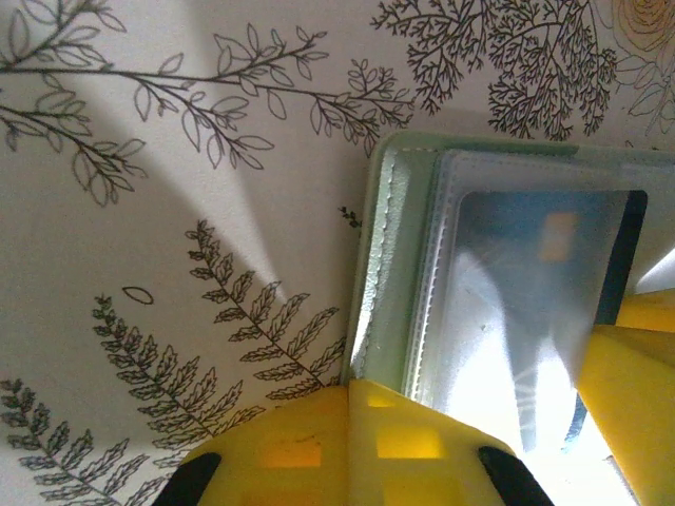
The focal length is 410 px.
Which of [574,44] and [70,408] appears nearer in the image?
[70,408]

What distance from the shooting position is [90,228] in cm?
6.4

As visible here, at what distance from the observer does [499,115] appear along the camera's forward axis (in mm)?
98

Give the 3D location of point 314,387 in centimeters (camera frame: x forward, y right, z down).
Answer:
(9.0, -0.6, 2.9)

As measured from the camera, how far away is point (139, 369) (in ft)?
0.24

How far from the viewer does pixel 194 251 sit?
2.84 inches

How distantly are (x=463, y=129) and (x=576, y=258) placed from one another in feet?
0.15

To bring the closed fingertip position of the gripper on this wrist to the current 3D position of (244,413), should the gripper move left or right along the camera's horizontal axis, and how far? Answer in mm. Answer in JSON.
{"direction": "left", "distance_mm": 22}

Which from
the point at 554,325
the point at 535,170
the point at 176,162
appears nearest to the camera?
the point at 176,162

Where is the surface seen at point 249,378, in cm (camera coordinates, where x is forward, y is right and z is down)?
(8.3, -1.8, 2.5)

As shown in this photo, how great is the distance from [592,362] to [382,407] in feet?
0.21

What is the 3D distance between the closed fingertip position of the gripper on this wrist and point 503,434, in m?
0.06

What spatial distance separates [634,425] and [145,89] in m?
0.11

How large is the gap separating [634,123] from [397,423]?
11.7 cm

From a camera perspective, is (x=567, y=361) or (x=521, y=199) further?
(x=567, y=361)

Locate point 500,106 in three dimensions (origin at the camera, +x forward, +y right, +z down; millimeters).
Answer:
(97, 38, -35)

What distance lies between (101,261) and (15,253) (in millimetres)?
11

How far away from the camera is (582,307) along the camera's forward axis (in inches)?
4.40

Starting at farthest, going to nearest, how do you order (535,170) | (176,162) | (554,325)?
(554,325), (535,170), (176,162)

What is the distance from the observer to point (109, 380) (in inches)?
2.77

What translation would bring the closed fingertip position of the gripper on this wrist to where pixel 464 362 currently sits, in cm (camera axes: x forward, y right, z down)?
(0.8, 2.9, -0.7)

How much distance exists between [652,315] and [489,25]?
8.4 centimetres

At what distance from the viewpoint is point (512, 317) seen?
10.3 centimetres

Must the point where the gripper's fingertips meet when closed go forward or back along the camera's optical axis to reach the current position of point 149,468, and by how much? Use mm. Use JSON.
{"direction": "back", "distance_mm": 17}

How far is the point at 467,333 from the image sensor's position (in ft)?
0.32

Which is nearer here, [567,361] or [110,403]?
[110,403]

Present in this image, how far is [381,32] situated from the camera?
0.08 meters
